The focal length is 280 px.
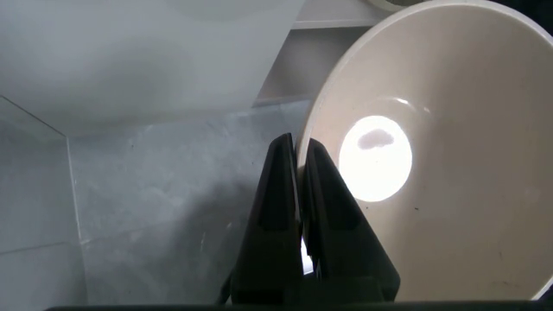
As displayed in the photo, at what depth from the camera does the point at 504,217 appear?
148 millimetres

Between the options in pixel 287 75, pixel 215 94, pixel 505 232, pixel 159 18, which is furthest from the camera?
pixel 287 75

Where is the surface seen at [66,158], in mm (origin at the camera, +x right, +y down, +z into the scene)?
(-483, -3, 646)

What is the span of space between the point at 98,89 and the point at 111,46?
0.115m

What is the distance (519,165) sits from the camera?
5.76 inches

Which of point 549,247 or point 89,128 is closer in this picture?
point 549,247

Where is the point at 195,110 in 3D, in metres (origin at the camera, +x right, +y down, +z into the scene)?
(-0.172, -0.107, 0.609)

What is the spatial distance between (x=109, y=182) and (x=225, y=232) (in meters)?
0.305

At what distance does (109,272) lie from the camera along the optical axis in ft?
2.085

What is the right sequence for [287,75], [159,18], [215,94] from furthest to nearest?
[287,75]
[215,94]
[159,18]

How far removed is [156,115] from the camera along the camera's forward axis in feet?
1.906

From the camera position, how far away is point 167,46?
363 mm

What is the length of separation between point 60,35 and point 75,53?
0.111 feet

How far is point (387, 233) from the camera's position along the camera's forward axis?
0.169 m

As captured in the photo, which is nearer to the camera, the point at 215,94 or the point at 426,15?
the point at 426,15

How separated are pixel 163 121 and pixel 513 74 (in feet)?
2.011

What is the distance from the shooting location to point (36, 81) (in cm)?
36.3

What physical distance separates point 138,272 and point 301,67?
2.078 ft

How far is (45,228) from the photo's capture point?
49.9cm

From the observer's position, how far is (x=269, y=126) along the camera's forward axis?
0.824m

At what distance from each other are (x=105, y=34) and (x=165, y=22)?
0.221ft

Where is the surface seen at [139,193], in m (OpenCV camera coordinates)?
(-0.333, 0.082, 0.687)
